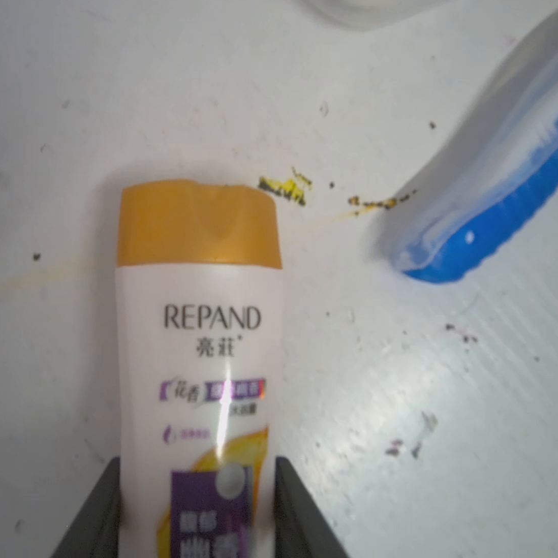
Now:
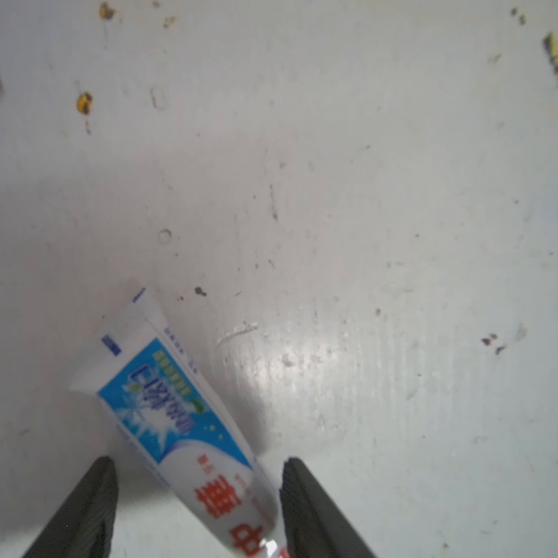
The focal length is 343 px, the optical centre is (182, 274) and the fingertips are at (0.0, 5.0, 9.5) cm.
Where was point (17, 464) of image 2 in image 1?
out of view
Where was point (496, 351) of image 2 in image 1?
[413, 454]
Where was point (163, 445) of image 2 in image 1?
out of view
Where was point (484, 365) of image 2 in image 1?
[406, 476]
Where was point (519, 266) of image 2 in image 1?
[374, 363]
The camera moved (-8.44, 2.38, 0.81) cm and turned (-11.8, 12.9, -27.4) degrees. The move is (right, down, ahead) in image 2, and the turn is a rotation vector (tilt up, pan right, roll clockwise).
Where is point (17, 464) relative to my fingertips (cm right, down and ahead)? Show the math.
Match in image 1: out of view, so can't triangulate
Estimated depth: about 9.3 cm
Right of the camera: about -4.5 cm
Down from the camera: about 4.8 cm
Offset = (right, down, depth) - fingertips = (-4.5, 4.8, 9.3) - (0.0, 5.0, 9.5) = (-4.5, -0.2, -0.2) cm
Between the fingers? maybe
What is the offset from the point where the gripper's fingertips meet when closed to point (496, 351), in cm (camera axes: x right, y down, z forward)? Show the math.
Match in image 1: (413, 454)
Lens distortion: small
Without the rotation = (413, 454) rotated by (11.8, -12.9, 27.4) degrees = (230, 416)
Shift in x = 230 - 496 = -266 px
Pixels from centre = 230 - 182 = 48 px
Depth = (focal length * move right - pixels from centre * move ahead) / shift = (343 * (-8.44) - 48 * 0.81) / (-266) = (-2894.92 - 38.88) / (-266) = -2933.8 / (-266) = 11.0 cm
Right of the camera: about 10.1 cm
Down from the camera: about 2.2 cm
Offset = (right, down, depth) - fingertips = (10.1, 2.2, 11.0) - (0.0, 5.0, 9.5) = (10.1, -2.8, 1.5) cm
Between the fingers? no
